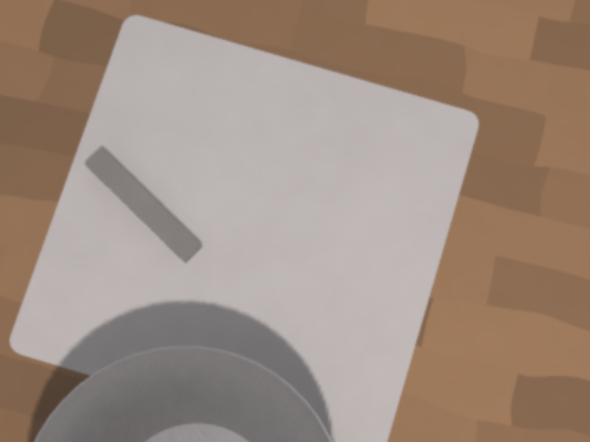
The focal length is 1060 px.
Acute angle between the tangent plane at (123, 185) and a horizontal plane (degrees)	0
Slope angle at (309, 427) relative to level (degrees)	66
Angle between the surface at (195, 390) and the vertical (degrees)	39
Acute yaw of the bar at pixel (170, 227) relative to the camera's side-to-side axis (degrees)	45
